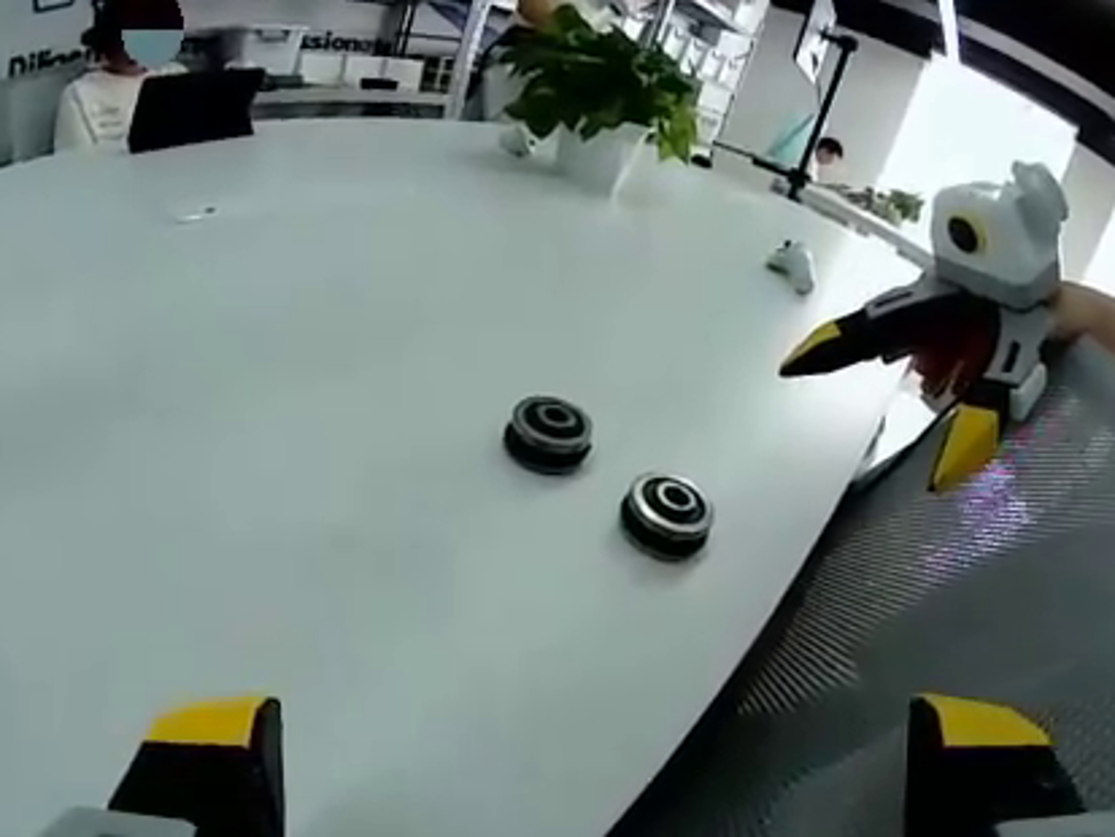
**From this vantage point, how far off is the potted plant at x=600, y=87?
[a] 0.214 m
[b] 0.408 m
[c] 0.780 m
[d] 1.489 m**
c

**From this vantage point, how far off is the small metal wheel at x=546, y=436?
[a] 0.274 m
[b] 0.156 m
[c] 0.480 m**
a

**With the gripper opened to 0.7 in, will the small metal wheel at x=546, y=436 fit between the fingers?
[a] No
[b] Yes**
a

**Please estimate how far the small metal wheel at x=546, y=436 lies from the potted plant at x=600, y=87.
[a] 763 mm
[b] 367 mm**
a

